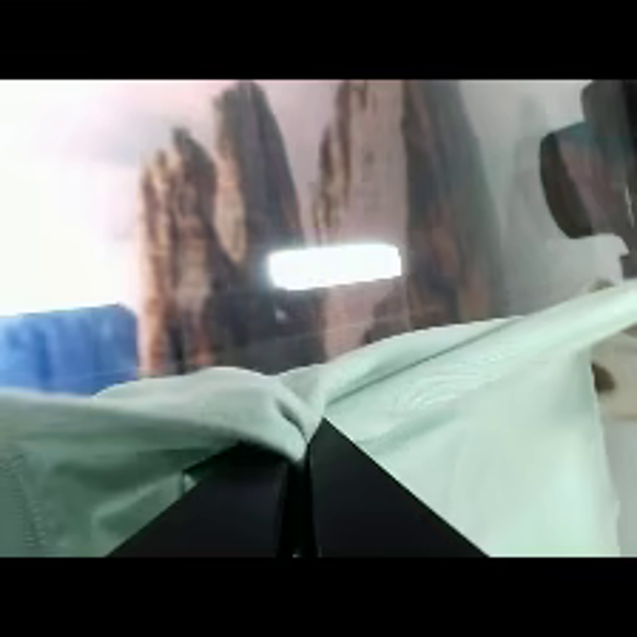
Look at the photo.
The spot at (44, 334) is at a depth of 36 centimetres.
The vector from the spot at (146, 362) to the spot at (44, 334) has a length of 6 centimetres.
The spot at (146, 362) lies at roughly 40 centimetres from the camera.
